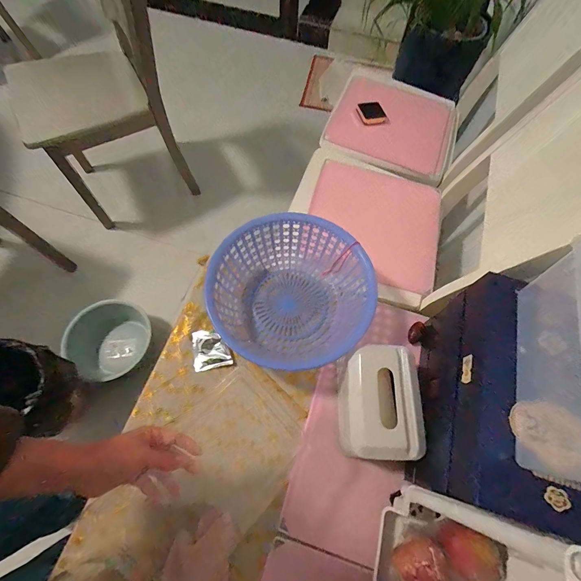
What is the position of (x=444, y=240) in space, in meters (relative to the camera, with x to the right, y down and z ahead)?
(0.535, -0.174, 1.067)

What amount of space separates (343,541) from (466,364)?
33.8 cm

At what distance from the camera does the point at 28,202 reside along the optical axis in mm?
1137

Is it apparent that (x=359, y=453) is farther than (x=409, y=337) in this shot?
No

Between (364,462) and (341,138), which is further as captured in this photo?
(341,138)

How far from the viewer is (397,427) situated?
47.7cm

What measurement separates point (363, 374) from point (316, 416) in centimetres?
13.0

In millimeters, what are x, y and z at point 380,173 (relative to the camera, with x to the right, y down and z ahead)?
(254, -328, 863)

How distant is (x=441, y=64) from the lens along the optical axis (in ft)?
3.73

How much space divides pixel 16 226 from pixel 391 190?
1.14 metres

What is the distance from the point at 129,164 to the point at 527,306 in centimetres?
130.3

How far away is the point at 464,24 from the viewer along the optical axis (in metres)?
1.03

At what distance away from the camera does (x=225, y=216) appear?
145.0 cm

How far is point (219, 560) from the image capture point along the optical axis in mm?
460

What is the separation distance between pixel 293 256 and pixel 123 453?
47.3 centimetres

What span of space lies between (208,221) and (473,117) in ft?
3.74

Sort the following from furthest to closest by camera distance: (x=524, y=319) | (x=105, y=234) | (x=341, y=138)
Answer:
1. (x=105, y=234)
2. (x=341, y=138)
3. (x=524, y=319)

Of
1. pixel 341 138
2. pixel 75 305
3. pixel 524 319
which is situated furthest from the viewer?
pixel 75 305

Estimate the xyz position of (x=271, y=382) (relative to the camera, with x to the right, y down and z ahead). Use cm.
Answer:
(-3.5, 17.5, 58.2)

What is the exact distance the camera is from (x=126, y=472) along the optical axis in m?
0.35

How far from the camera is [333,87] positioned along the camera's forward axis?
1.55m

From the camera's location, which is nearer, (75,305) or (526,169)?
(526,169)

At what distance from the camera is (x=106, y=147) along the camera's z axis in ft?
3.33
